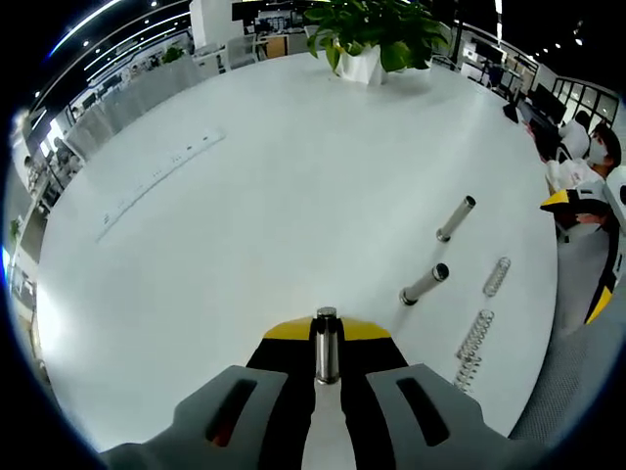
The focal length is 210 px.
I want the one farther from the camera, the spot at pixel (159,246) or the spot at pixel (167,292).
I'd go with the spot at pixel (159,246).
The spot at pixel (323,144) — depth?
The spot at pixel (323,144) sits about 28.5 centimetres away.
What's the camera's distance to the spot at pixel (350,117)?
I'd estimate 33.6 centimetres.
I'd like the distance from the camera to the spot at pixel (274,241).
Around 19.7 centimetres.
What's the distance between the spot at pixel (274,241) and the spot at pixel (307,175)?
roughly 9.6 centimetres
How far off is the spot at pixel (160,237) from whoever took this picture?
About 19.8 centimetres.
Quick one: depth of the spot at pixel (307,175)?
24.7 centimetres or so.
